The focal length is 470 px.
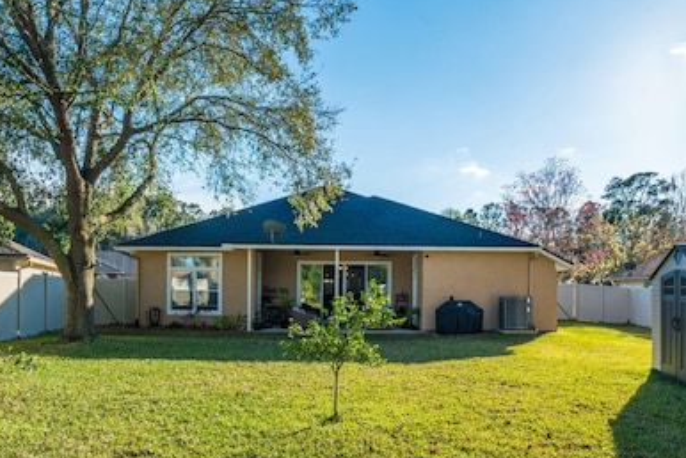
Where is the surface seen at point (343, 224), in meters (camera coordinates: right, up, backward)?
(0.02, 0.06, -16.52)

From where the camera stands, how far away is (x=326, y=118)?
1229 cm

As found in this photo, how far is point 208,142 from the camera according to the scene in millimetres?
12563

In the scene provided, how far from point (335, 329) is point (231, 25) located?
26.8 ft

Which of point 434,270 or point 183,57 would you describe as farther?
point 434,270

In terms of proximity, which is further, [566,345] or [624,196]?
[624,196]

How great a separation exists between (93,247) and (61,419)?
7336mm

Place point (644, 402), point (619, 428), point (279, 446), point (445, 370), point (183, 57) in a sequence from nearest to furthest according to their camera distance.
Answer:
point (279, 446)
point (619, 428)
point (644, 402)
point (445, 370)
point (183, 57)

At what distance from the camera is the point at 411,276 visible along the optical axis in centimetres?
1626

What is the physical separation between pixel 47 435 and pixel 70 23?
816cm

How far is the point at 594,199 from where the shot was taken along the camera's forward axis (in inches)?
1225

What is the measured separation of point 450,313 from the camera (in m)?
14.1

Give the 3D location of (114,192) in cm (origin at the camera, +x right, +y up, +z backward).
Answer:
(-685, 101, -1417)

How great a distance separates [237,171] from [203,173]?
0.93 metres

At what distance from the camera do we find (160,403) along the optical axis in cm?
574

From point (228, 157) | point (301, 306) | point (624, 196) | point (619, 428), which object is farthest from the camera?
point (624, 196)

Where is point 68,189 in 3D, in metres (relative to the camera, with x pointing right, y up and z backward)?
(-6.45, 0.88, -11.07)

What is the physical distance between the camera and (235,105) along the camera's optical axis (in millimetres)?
11973

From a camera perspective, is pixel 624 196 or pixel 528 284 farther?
pixel 624 196

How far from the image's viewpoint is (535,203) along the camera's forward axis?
31288 mm

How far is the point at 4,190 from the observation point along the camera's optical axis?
11813 millimetres

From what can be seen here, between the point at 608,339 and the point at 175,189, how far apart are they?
13.3 m

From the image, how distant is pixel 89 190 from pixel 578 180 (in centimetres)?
2873
